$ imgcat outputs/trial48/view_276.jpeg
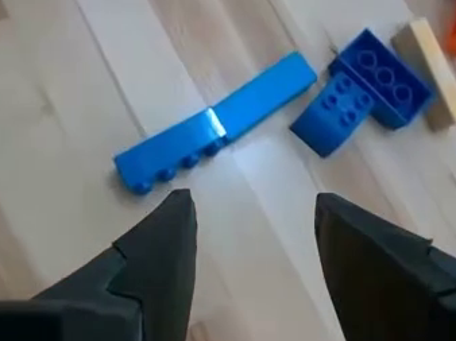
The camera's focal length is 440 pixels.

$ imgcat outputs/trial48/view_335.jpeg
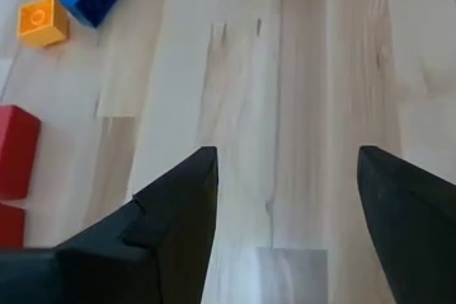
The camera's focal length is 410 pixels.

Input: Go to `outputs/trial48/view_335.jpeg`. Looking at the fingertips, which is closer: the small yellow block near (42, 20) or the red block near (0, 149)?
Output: the red block
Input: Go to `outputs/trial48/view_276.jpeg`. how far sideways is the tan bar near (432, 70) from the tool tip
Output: right: 13.3 centimetres
